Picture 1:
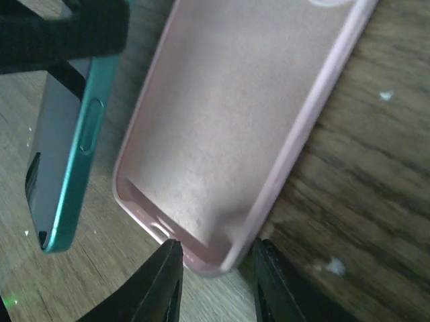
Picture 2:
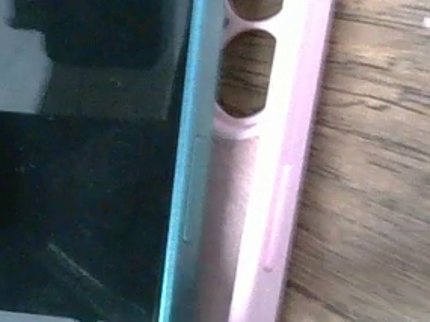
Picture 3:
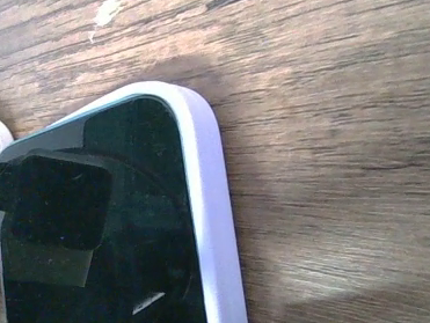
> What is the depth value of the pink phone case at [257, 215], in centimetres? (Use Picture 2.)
9.4
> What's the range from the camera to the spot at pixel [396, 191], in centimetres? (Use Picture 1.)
7.8
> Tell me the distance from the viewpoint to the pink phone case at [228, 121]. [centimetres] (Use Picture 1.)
10.6
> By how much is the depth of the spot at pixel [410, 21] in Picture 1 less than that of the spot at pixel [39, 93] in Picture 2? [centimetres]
3.5
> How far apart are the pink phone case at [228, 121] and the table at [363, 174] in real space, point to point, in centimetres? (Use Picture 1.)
5.2
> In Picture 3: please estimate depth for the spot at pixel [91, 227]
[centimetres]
10.9
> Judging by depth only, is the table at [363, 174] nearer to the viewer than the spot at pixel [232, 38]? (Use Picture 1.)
yes
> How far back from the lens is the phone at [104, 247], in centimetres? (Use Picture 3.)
10.6
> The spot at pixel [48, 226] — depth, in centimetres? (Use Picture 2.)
11.1
